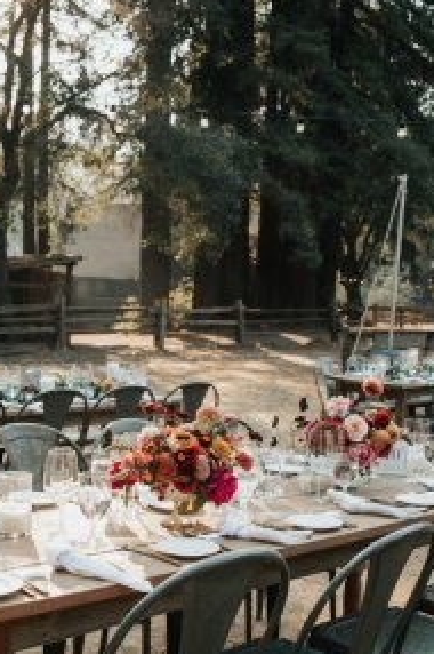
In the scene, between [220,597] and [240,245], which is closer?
[220,597]

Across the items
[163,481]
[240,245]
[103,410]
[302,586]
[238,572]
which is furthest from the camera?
[240,245]

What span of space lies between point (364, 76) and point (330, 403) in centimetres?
2311

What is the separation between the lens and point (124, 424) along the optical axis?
513 cm

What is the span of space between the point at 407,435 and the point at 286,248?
75.2 feet

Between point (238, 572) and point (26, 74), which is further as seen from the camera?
point (26, 74)

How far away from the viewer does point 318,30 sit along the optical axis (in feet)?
85.1

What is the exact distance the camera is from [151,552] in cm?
325

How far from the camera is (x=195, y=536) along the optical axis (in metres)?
3.47

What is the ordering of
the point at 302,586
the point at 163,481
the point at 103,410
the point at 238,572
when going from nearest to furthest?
the point at 238,572 < the point at 163,481 < the point at 302,586 < the point at 103,410

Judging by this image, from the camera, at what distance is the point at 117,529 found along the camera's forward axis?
11.5 ft

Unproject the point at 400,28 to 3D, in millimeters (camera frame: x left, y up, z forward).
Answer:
(-4660, 7536, 27043)

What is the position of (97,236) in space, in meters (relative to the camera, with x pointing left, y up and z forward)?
(5.58, 4.17, 48.85)

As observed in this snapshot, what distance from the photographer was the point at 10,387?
7.74 metres

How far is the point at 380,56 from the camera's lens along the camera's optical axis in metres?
27.3

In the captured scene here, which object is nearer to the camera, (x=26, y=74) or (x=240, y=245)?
(x=26, y=74)

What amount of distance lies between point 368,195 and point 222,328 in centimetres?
485

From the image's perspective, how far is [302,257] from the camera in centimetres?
2518

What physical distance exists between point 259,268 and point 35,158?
7.43 m

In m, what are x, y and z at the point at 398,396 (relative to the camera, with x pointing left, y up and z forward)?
(-1.80, -0.70, 10.36)

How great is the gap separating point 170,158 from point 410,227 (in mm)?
9376

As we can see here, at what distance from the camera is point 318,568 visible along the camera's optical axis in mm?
3606

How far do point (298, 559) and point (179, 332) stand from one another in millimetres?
21171
